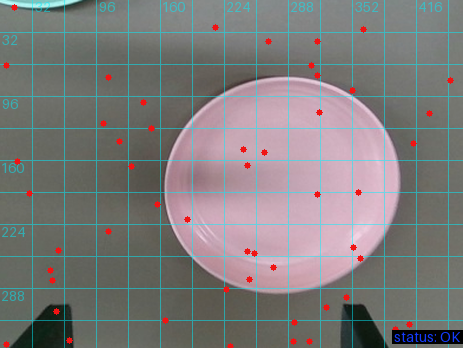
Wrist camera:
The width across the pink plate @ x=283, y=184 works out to 197 mm.
